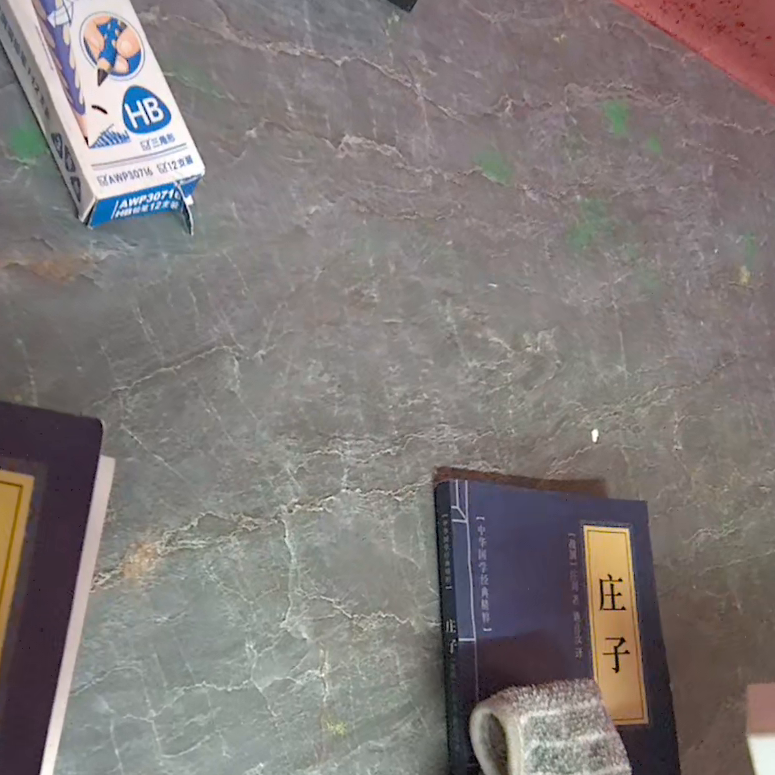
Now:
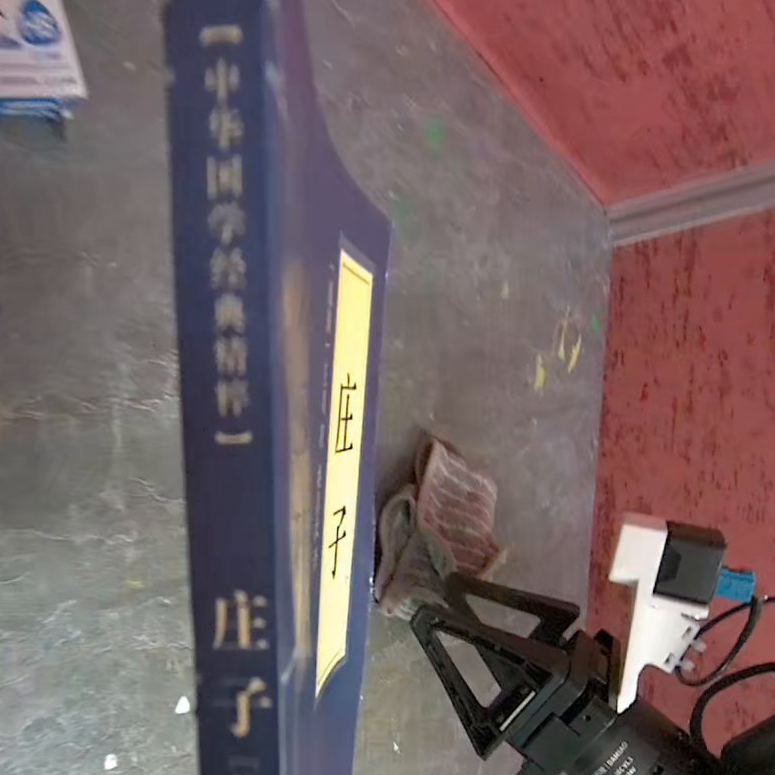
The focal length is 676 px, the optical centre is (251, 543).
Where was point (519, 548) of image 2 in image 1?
out of view
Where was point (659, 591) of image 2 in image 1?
moved
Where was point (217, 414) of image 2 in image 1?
moved
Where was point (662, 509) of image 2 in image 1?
out of view
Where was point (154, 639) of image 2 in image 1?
out of view
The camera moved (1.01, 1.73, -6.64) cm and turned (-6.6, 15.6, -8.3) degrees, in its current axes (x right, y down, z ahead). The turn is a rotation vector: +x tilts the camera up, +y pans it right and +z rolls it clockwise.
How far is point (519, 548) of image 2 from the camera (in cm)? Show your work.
In image 1: out of view, so can't triangulate
Depth ≈ 65.3 cm
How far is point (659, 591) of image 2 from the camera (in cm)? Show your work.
In image 1: it moved, so can't triangulate
Depth ≈ 33.3 cm
